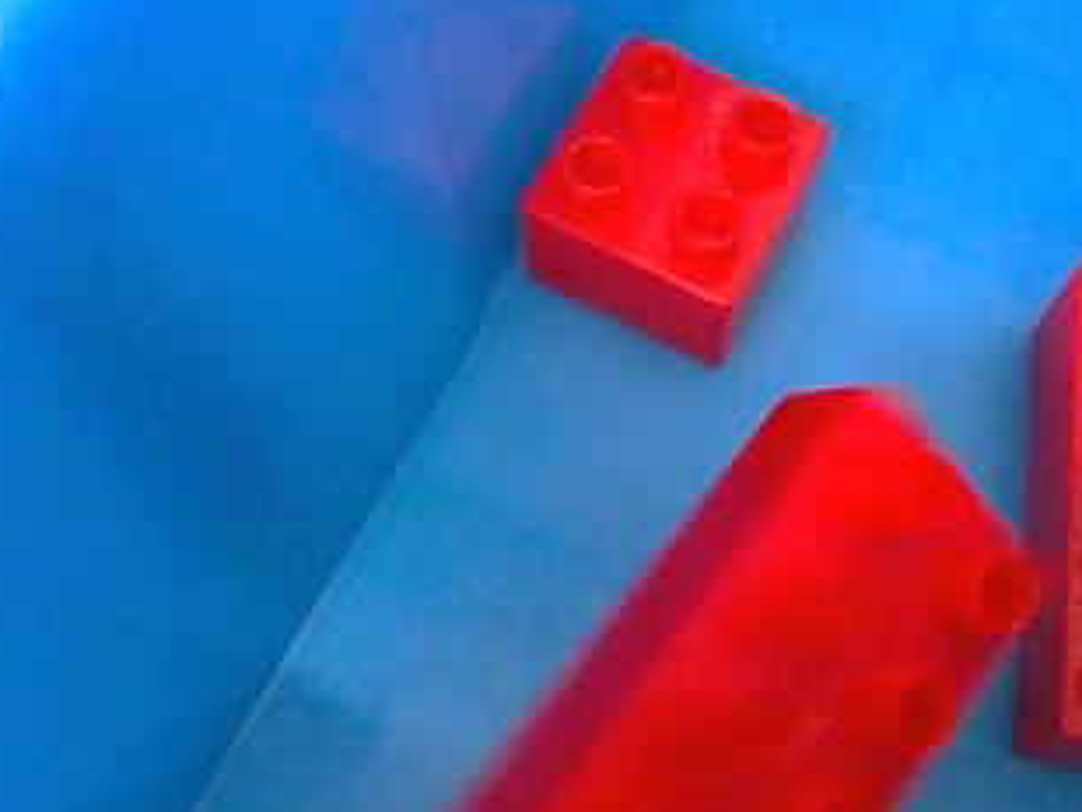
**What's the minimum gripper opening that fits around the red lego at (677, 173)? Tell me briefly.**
I'd estimate 31 millimeters.

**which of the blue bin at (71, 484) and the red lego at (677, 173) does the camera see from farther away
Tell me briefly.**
The red lego is more distant.

